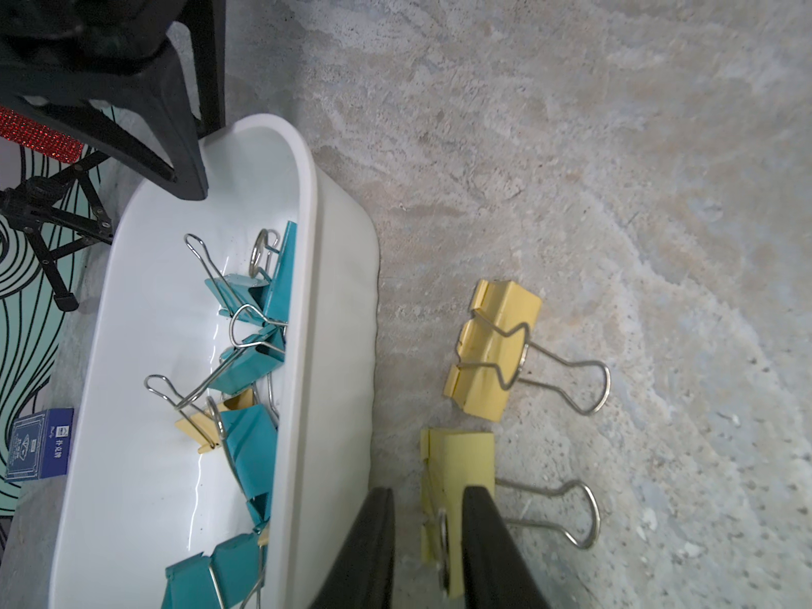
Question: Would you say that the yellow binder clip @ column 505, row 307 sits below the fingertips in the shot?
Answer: No.

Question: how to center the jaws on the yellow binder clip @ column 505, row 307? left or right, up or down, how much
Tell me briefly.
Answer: I'd say 3.0 centimetres to the right and 3.0 centimetres up.

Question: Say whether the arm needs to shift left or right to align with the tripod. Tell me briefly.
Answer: left

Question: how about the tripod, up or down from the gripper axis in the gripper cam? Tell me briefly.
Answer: The gripper should go up.

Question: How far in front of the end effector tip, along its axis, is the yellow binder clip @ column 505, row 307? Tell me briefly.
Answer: Still 5.5 centimetres.

